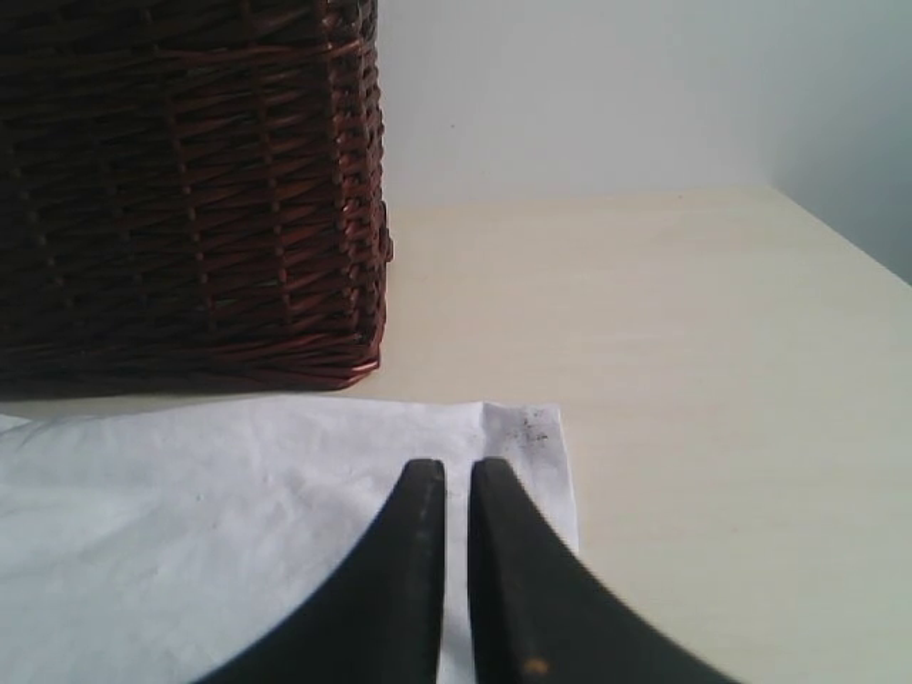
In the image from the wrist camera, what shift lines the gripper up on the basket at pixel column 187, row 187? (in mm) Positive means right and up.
(-139, +4)
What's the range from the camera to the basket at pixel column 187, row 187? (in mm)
377
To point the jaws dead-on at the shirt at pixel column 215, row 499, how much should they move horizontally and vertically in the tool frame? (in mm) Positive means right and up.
(-121, -148)
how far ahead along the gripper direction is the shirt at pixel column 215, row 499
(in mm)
212
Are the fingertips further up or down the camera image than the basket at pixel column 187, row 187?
down
